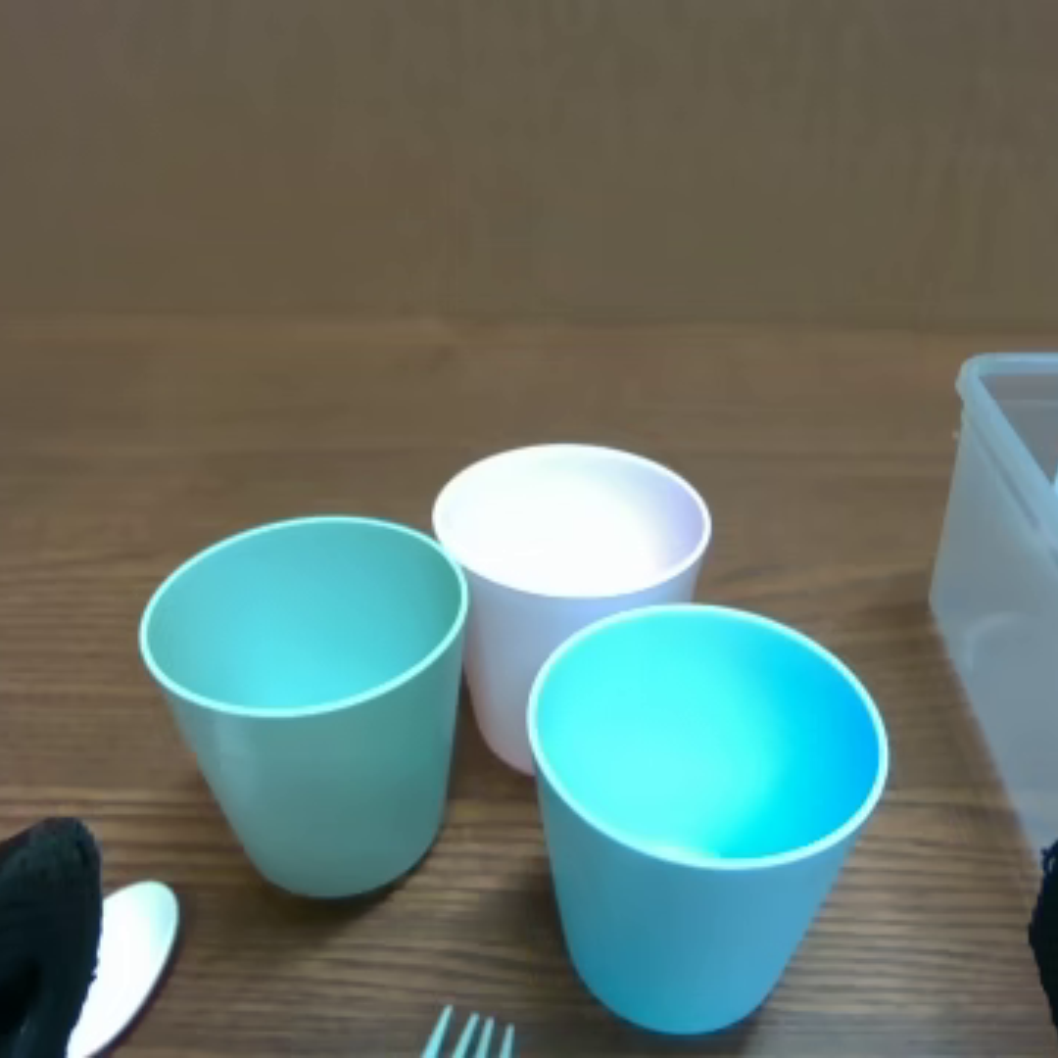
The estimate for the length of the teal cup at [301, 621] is 10.0 cm.
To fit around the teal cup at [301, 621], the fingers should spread 6.6 cm.
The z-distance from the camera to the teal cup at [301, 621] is 27.6 cm.
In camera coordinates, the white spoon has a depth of 25.0 cm.
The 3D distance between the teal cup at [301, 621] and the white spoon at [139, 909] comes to 8.6 cm.
